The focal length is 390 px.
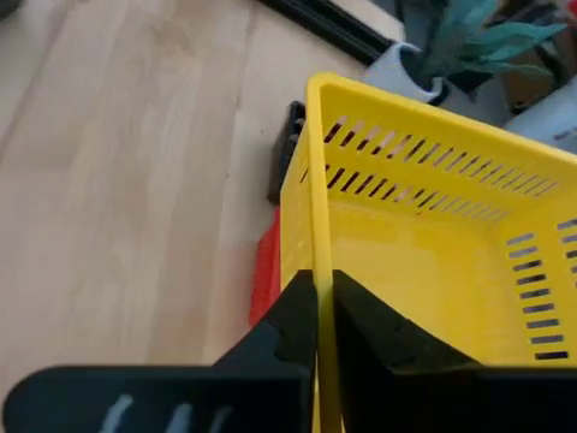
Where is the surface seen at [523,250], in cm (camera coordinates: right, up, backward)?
(11.5, -1.7, -19.3)

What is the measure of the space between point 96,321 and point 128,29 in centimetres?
30.2

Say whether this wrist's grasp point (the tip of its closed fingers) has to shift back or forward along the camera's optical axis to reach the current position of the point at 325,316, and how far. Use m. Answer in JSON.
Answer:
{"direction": "back", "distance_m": 0.019}

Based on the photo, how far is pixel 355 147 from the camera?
0.15m

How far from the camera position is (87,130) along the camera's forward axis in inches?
13.39

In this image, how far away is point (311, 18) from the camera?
1.879 ft

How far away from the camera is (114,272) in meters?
0.31

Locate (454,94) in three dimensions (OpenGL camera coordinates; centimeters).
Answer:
(118.1, 86.6, -278.8)

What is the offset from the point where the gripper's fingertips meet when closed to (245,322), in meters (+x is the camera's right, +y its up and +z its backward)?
(-0.047, -0.078, -0.247)

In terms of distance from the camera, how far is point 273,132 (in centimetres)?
46.6

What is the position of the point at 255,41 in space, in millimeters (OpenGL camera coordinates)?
(-44, 229, -510)

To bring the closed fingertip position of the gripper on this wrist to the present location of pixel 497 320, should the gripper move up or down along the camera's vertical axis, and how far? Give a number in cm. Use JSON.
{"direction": "down", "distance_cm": 3.2}

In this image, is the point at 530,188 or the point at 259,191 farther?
the point at 259,191

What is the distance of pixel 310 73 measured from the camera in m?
0.55

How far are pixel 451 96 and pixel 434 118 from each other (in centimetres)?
292.6

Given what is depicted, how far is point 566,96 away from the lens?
2680mm

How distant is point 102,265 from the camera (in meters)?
0.31

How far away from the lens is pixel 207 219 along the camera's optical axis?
374 millimetres

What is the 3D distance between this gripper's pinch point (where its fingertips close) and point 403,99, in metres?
0.07

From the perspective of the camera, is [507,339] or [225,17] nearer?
[507,339]

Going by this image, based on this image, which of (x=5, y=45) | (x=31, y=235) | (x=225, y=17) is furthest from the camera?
(x=225, y=17)

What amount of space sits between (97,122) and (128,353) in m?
0.20

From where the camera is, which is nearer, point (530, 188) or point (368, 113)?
point (368, 113)

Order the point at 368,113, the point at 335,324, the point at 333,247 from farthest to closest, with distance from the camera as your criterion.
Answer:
the point at 333,247
the point at 368,113
the point at 335,324

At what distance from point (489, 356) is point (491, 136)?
0.10 m

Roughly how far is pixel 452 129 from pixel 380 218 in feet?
0.18

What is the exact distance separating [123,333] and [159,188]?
5.21 inches
